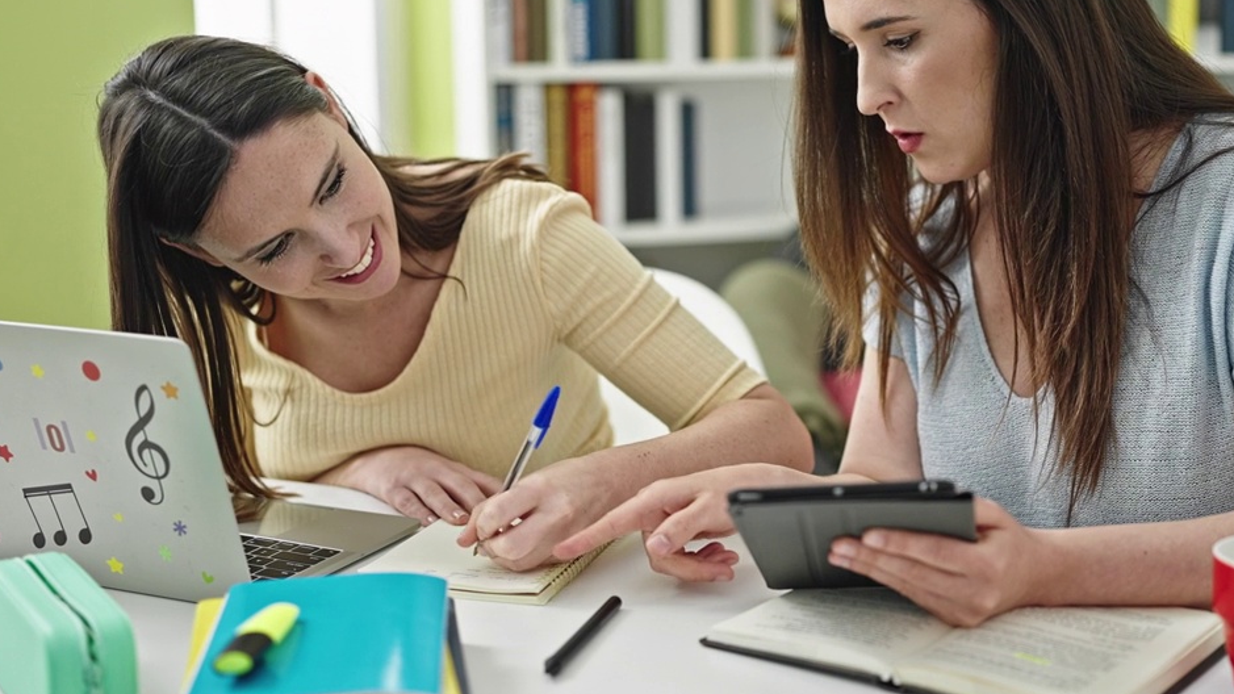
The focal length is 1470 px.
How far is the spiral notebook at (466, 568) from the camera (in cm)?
114.8
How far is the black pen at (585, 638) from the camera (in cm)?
101.2
